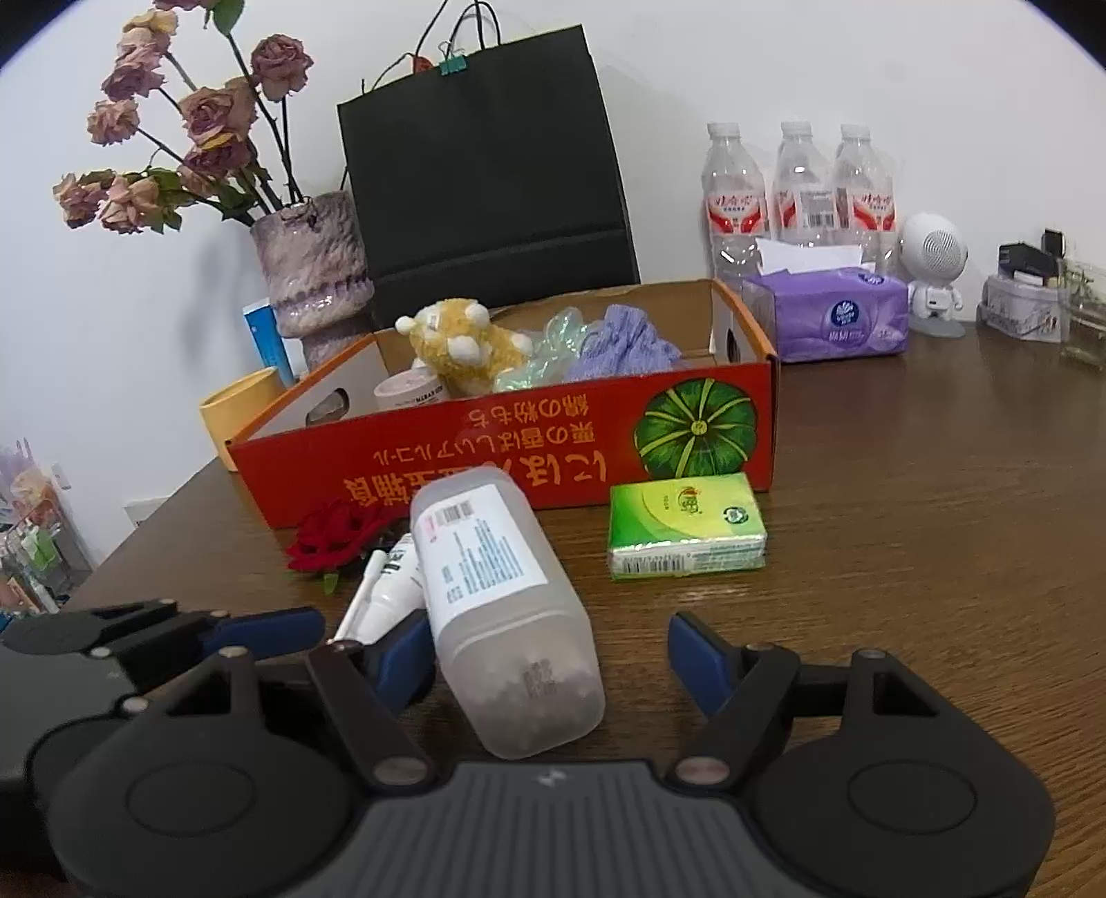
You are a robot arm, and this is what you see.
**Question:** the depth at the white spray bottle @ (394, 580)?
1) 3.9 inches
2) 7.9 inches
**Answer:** 2

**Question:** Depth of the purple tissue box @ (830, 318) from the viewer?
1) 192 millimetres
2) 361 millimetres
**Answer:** 2

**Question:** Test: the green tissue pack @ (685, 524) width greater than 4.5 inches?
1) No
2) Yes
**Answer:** 1

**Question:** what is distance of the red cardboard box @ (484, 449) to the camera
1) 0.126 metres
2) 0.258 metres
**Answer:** 2

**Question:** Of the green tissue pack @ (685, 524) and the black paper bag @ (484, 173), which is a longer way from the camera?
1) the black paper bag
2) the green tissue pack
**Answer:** 1

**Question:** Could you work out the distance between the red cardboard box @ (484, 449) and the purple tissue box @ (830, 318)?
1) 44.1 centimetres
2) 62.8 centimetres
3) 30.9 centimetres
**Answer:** 3

